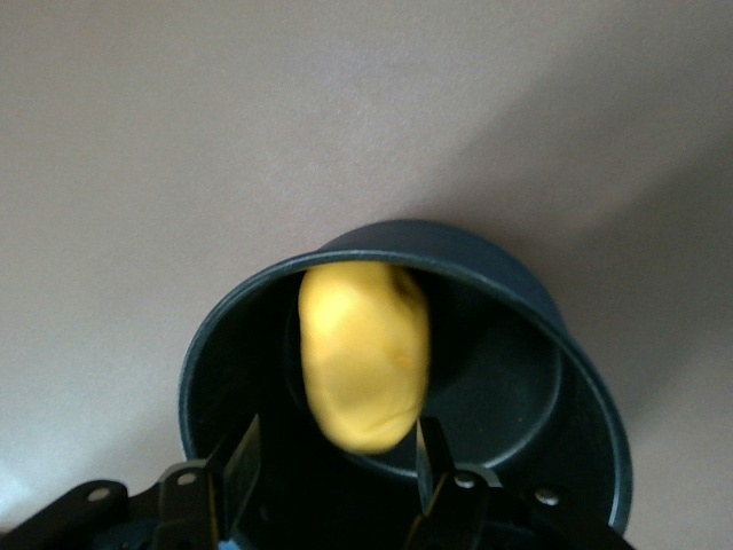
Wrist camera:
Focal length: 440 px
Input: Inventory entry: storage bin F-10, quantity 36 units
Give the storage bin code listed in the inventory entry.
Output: The storage bin code is F-10.
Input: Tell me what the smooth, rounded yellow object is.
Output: It is a lumpy, oval yellow item that looks like a potato.
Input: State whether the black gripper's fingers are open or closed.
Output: The gripper's fingers are open, with a gap between them.
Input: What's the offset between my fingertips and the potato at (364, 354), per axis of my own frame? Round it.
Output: right by 1 centimetre, up by 3 centimetres, forward by 1 centimetre
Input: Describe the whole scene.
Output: A dark, round, open container is on a plain, light greyish surface, with a yellow potato-like object inside it. Two black gripper fingers reach in from the bottom of the view, and a soft shadow falls across the surface to the right.
